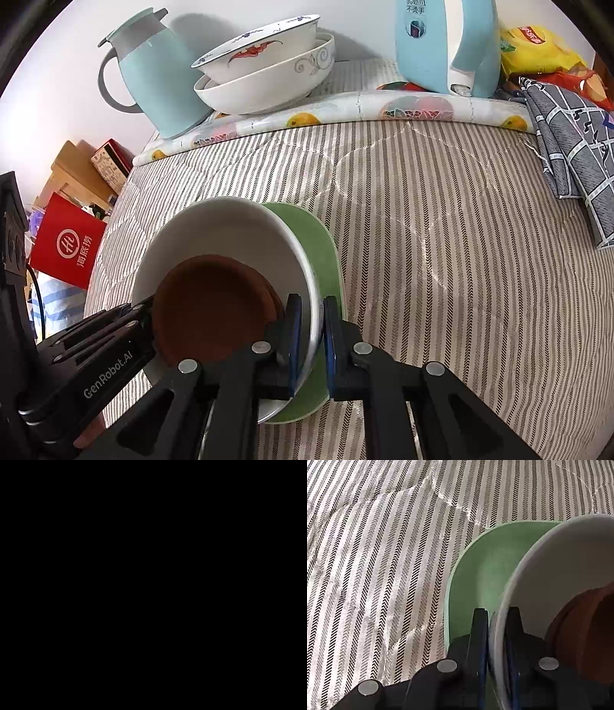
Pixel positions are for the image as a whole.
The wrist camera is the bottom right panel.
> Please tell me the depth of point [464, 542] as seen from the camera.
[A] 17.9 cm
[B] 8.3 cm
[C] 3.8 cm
[A]
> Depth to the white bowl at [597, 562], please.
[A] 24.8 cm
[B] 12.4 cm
[B]
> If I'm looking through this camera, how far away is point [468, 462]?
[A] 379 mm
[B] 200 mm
[B]
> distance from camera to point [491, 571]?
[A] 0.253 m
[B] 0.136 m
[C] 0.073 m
[B]
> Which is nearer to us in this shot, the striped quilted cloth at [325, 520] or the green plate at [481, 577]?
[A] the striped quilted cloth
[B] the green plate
[B]
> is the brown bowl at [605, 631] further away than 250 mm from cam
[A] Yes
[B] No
[B]
